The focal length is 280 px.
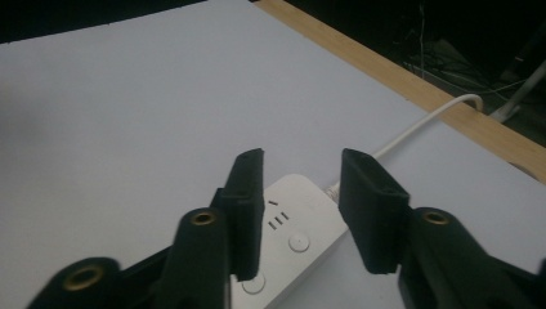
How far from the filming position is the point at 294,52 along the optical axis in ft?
1.42

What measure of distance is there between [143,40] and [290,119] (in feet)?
0.89

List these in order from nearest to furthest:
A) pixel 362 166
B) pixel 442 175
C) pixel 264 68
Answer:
pixel 362 166
pixel 442 175
pixel 264 68

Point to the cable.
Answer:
(417, 125)

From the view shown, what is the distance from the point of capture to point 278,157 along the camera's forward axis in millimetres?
292

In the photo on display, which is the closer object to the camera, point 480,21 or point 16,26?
point 16,26

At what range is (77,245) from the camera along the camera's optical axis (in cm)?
21.7

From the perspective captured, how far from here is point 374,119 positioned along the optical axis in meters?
0.34

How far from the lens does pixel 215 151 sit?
29.2 cm

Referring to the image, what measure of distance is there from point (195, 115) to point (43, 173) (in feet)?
0.50

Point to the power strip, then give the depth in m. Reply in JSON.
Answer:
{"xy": [290, 232], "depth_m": 0.206}

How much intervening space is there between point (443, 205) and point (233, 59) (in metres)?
0.32

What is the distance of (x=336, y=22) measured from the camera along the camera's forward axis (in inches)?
71.27

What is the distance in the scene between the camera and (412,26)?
174.5 cm

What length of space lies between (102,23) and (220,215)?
21.69 inches

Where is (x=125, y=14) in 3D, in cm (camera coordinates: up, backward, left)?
(24.6, -49.0, 25.9)

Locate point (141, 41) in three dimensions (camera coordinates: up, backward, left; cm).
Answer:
(17.1, -42.2, 20.0)

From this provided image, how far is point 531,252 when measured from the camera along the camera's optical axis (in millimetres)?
244

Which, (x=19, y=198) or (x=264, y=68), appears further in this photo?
(x=264, y=68)
